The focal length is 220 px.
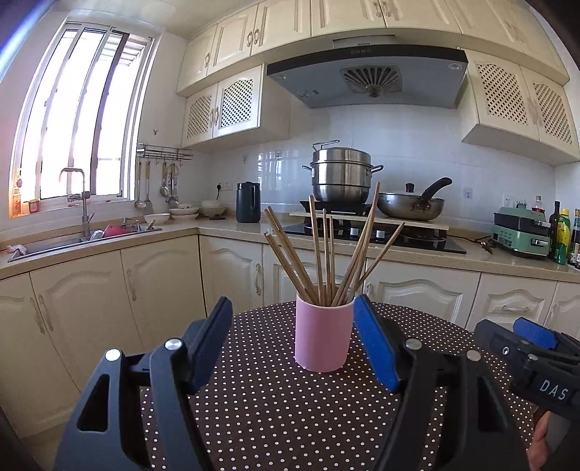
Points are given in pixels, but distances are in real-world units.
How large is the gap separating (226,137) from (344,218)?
0.95 m

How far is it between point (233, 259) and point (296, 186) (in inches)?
27.30

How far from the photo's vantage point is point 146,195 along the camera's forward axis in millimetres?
1267

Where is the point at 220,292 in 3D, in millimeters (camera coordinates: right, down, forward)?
(-365, 258, 1083)

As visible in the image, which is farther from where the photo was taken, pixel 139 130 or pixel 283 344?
pixel 139 130

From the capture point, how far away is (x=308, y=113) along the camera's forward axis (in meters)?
1.28

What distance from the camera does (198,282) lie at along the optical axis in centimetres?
110.1

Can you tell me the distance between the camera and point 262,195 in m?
1.57

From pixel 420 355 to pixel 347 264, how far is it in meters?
0.69

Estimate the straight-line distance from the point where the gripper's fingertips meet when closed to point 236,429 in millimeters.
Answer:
186

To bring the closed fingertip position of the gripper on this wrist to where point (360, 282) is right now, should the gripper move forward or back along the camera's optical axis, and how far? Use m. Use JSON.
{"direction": "forward", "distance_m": 0.157}

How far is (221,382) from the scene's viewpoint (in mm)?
249

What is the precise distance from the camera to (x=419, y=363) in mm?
62

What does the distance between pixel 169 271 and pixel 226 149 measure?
3.563 feet

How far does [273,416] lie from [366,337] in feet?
0.63

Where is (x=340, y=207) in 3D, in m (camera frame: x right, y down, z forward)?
(0.197, -0.143, 0.901)

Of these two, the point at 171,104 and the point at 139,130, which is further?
the point at 171,104

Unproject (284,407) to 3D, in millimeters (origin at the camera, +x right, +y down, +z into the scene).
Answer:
(-10, 198, 215)

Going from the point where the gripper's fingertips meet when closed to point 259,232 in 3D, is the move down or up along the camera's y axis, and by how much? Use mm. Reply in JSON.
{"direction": "up", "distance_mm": 77}

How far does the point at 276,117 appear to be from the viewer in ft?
3.98

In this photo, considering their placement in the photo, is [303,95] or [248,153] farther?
[248,153]

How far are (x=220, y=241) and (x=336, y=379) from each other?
86.4 centimetres

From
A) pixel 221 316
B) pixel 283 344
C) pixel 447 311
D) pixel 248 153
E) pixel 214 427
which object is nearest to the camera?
pixel 221 316

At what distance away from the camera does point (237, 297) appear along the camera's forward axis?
1028mm

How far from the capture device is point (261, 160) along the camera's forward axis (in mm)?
1520

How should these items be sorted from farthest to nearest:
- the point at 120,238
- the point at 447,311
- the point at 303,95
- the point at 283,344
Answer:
the point at 303,95, the point at 120,238, the point at 447,311, the point at 283,344

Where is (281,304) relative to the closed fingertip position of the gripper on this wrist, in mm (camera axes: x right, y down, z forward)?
(-24, 105, 363)
